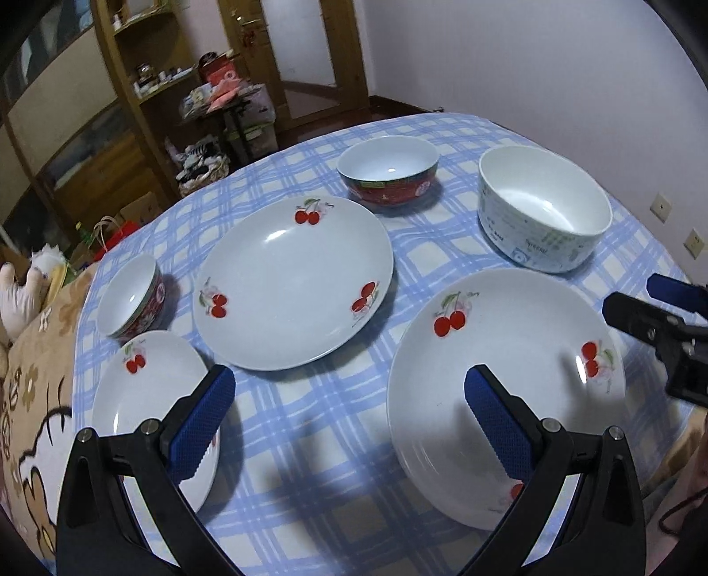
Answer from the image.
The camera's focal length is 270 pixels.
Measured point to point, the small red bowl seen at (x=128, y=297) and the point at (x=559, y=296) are 462 mm apart.
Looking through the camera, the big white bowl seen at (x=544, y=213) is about 254 mm away.
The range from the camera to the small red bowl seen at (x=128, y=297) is 266 mm.
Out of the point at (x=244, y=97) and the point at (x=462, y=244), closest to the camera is the point at (x=462, y=244).
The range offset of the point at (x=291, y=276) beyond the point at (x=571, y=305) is 88 mm.
